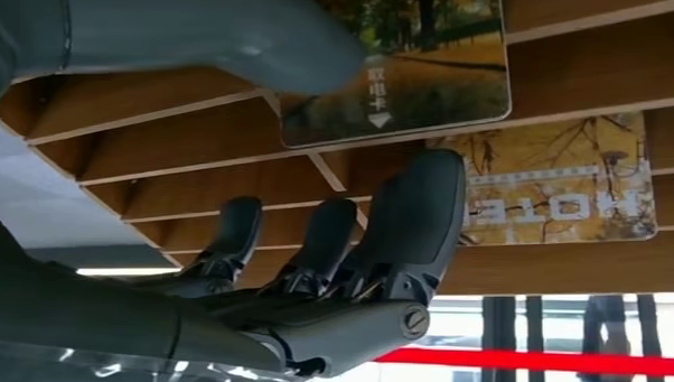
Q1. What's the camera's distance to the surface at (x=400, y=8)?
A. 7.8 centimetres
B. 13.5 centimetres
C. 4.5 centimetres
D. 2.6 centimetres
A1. B.

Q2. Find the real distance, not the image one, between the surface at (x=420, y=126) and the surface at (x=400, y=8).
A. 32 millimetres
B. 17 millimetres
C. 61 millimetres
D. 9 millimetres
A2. A.

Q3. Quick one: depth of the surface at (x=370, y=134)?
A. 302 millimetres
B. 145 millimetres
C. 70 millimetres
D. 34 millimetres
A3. B.

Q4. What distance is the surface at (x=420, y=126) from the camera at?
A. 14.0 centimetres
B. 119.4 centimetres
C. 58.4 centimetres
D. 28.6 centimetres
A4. A.

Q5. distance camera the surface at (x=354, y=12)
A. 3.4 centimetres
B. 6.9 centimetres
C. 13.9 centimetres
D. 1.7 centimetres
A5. C.

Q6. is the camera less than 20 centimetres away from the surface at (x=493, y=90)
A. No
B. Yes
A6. B.

